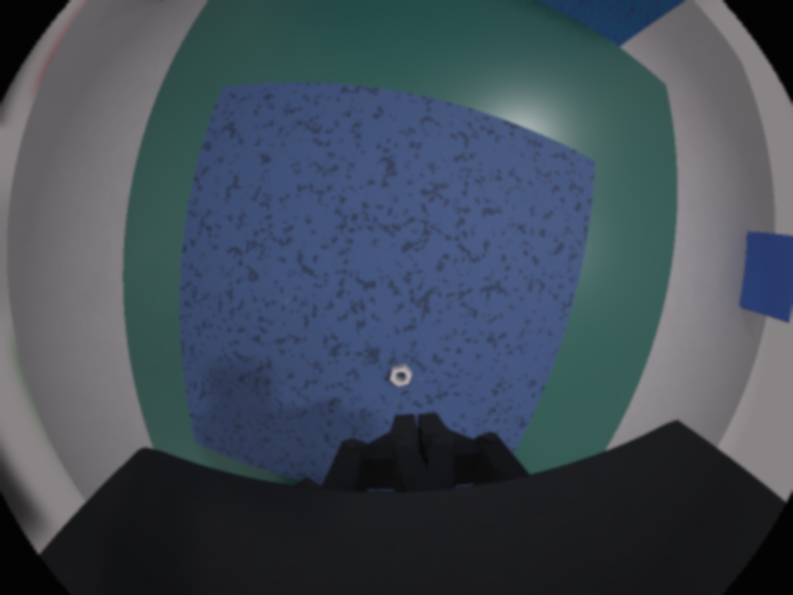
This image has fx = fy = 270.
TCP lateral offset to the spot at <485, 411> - 0.07 m to the right
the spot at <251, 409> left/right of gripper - Left
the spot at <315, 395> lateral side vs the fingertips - Left
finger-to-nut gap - 0.09 m
